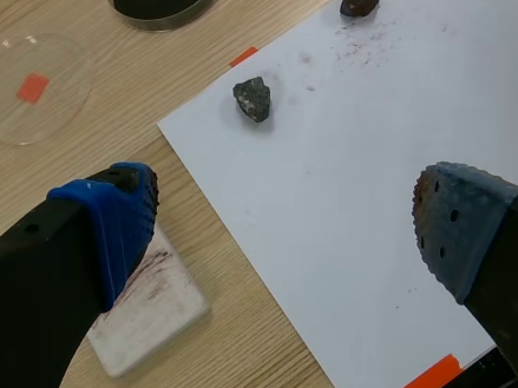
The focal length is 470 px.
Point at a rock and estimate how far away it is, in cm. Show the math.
Pixel: (253, 94)
Endpoints: (246, 81), (265, 118)
Size in the image = sqrt((265 - 246)^2 + (118 - 81)^2) = 42 px
Physical size ≈ 2.4 cm
Distance from the camera = focal length * physical size / size in the image = 470 * 2.4 / 42 = 26.9 cm
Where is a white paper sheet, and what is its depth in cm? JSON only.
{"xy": [483, 63], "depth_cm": 26.8}
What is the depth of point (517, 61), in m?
0.26
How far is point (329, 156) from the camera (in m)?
0.27
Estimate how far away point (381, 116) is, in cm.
26.9
